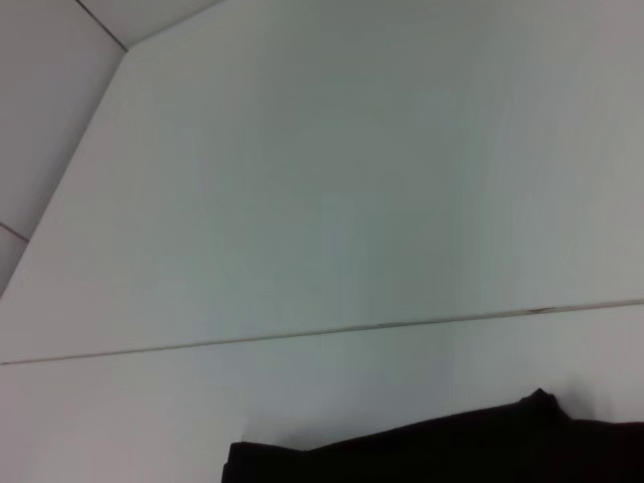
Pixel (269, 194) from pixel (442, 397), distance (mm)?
The Euclidean distance from pixel (269, 194) to pixel (442, 397) measures 297 millimeters.
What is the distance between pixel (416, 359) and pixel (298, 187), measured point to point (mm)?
Between pixel (416, 359) and pixel (298, 187), the distance is 238 millimeters.
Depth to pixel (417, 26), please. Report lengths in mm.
Measured from the camera, pixel (417, 26) is 631 millimeters away.
